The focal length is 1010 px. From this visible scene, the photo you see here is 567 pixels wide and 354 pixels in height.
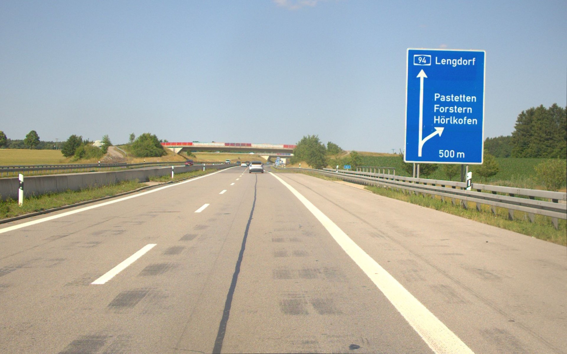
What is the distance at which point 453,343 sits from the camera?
8.99 meters

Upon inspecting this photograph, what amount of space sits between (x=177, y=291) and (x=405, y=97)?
38.8 meters

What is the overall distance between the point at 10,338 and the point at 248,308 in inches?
108

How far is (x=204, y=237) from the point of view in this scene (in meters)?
20.4

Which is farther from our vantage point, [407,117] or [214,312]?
[407,117]

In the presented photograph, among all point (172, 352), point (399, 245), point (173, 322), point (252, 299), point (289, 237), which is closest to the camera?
point (172, 352)

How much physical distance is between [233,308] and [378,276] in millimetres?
3644

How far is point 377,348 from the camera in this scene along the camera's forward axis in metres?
8.39

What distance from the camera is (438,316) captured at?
1023cm

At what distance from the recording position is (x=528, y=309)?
10666mm

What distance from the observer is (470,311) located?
10.5 m

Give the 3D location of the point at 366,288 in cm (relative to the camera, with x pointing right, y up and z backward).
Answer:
(105, -141, -1242)

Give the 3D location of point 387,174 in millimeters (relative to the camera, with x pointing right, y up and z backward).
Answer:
(5763, -70, -55160)

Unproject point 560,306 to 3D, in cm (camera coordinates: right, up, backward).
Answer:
(302, -143, -1097)

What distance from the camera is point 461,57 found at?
49819mm

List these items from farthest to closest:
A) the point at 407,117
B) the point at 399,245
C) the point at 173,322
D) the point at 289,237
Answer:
the point at 407,117
the point at 289,237
the point at 399,245
the point at 173,322

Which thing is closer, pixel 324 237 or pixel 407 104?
pixel 324 237

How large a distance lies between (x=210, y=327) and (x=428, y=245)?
9.95 metres

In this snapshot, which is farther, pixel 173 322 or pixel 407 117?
pixel 407 117

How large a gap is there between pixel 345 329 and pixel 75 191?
31.9 meters

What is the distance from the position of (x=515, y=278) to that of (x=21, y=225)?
14.1 metres

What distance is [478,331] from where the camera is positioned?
9.26 meters

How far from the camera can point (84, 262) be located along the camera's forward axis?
50.6ft
